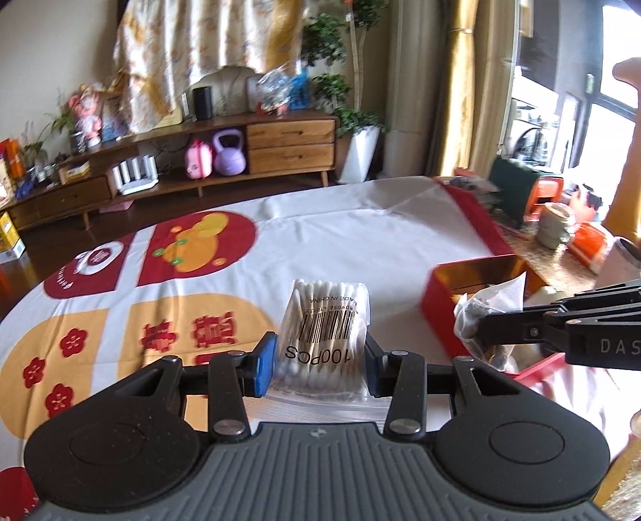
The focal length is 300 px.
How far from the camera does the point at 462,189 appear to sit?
575 mm

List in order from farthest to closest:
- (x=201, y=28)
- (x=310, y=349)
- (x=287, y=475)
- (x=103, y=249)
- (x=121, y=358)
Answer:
1. (x=201, y=28)
2. (x=103, y=249)
3. (x=121, y=358)
4. (x=310, y=349)
5. (x=287, y=475)

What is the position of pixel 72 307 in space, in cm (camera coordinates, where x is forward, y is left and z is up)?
(35.5, 38.9, -6.5)

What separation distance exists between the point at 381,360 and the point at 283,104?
5.640ft

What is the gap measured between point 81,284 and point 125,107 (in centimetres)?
146.4

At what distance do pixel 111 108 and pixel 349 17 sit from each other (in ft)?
4.860

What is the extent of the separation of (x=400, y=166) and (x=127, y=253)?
5.568ft

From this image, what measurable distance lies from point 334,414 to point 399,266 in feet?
0.864

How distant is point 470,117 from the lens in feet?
4.592

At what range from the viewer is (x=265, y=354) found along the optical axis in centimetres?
11.3

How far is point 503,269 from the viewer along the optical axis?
394mm

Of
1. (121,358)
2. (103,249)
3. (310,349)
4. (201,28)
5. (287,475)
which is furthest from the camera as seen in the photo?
(201,28)

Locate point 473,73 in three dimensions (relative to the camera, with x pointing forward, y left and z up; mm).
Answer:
(1261, -880, 1083)

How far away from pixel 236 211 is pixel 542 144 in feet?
7.409

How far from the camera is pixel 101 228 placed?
56.11 inches

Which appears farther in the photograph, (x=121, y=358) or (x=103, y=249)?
(x=103, y=249)

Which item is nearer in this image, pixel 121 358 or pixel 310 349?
pixel 310 349

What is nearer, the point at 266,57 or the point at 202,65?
the point at 202,65

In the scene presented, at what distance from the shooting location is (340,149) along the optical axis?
1678 mm

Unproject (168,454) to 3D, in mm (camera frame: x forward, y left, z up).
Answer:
(44, 29, -36)

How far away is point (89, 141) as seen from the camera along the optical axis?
51.14 inches

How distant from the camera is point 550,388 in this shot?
0.261 meters

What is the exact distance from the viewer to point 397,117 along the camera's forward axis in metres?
1.628
